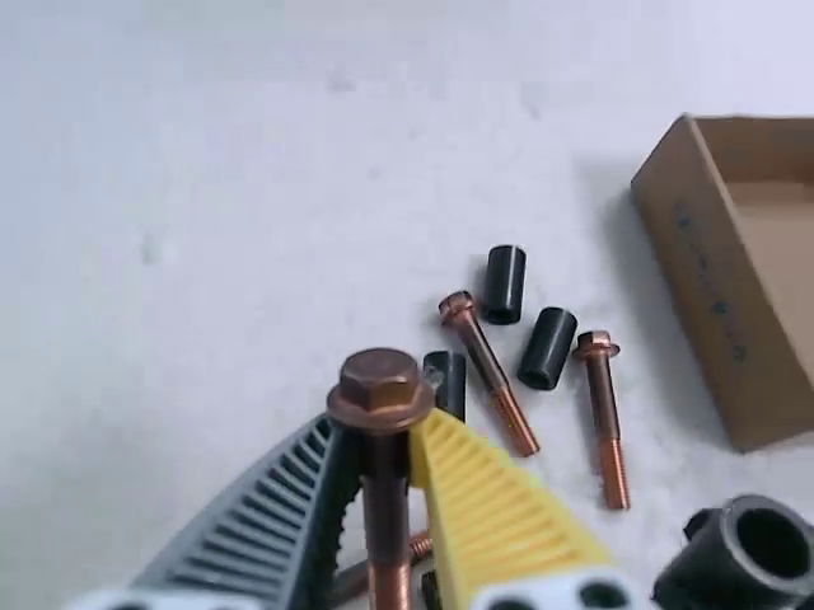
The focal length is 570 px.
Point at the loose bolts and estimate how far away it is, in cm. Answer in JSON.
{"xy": [487, 371], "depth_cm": 23.4}
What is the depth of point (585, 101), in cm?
31.0
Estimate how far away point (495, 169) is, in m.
0.288
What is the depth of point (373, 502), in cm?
12.8
